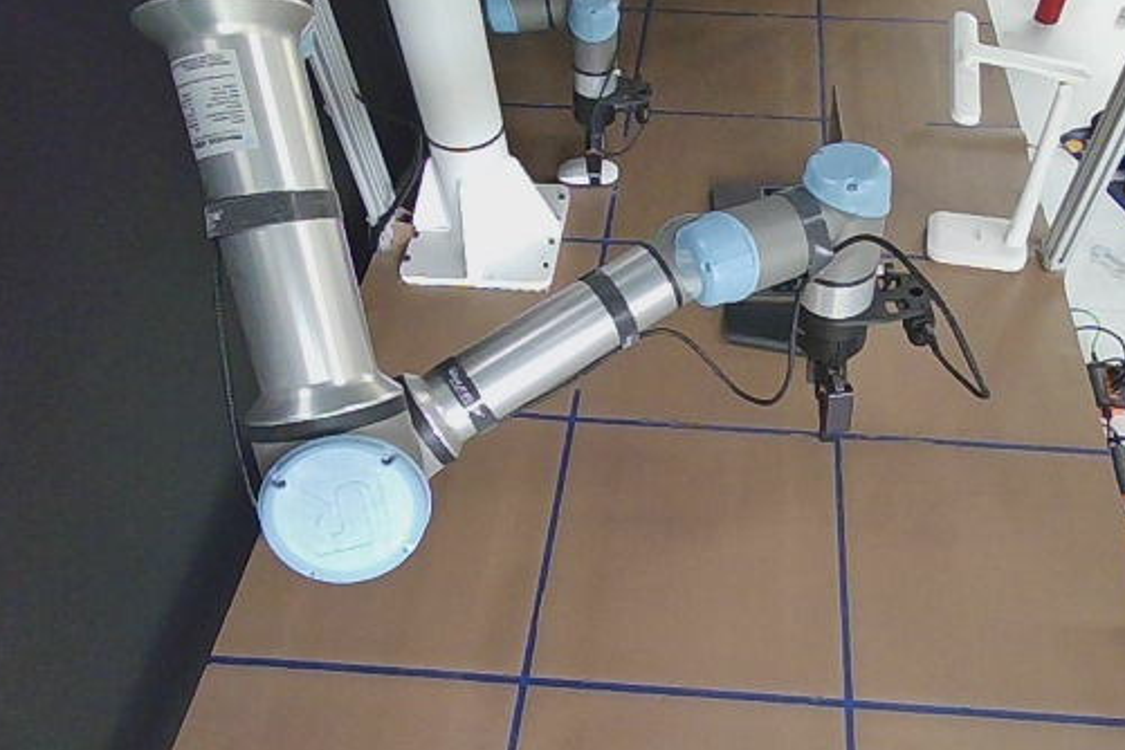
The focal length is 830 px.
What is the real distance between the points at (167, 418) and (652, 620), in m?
0.671
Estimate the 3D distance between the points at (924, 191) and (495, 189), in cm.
79.4
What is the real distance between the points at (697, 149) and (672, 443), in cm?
71.7
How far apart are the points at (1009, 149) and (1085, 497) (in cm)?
80.7
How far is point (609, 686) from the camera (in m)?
1.022
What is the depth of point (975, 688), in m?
1.023
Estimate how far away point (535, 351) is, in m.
0.782
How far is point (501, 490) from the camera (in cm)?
118.3
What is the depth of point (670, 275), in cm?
80.9
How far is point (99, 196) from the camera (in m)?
0.892
